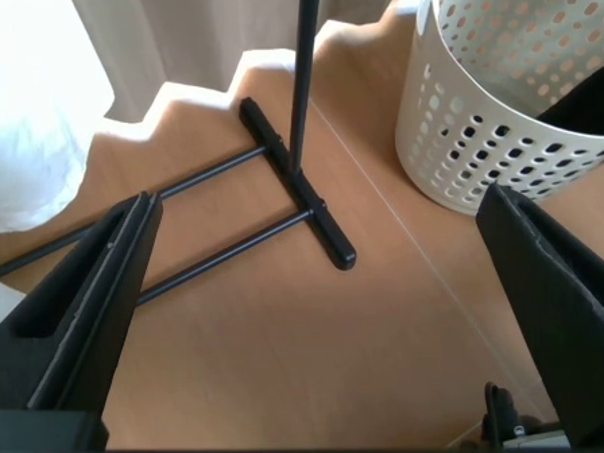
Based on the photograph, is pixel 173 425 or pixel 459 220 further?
pixel 459 220

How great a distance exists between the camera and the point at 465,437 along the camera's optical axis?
2.256ft

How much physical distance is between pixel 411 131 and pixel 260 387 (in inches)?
19.64

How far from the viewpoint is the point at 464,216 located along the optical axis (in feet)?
2.809

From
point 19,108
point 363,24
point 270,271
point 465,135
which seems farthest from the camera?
point 363,24

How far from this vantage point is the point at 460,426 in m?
0.698

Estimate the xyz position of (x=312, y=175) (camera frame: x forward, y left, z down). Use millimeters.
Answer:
(877, -19, -101)

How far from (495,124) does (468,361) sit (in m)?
0.391

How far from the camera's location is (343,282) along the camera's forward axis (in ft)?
2.586

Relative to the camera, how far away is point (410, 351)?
0.744 meters

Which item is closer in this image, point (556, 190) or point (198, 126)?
point (556, 190)

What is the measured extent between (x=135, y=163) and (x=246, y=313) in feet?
1.254

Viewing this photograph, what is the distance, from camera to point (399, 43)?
3.428 ft

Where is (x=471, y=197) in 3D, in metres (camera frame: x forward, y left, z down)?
(0.775, -0.293, -0.051)

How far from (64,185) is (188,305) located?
34.0 cm

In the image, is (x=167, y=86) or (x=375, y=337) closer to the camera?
(x=375, y=337)

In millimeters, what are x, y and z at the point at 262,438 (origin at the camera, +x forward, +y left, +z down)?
(674, 61, 325)

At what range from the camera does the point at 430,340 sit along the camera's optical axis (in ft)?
2.472

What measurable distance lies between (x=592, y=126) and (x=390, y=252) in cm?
36.4

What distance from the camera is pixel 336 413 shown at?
696 mm

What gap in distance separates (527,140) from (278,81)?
555 millimetres

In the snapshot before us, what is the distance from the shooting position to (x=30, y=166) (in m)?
0.412

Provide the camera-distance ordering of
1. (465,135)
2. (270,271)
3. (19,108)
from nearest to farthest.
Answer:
(19,108), (465,135), (270,271)
